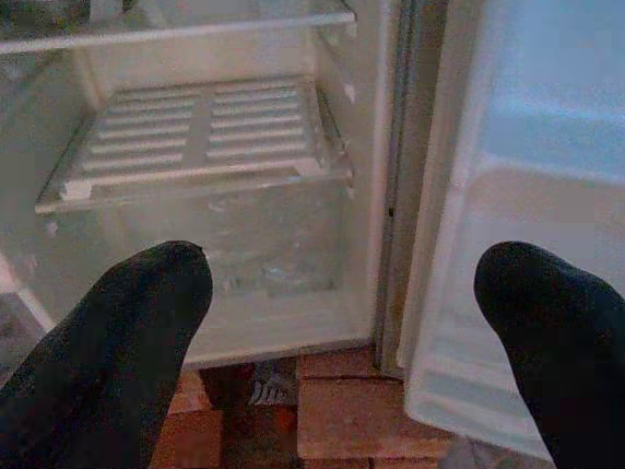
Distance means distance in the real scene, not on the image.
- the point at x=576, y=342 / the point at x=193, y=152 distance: 50 cm
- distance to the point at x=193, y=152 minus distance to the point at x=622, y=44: 26 cm
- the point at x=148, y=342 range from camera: 7 cm
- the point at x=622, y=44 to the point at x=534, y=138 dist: 7 cm
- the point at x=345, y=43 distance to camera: 47 cm
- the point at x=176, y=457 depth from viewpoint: 67 cm
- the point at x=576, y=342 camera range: 7 cm
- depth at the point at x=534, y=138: 28 cm
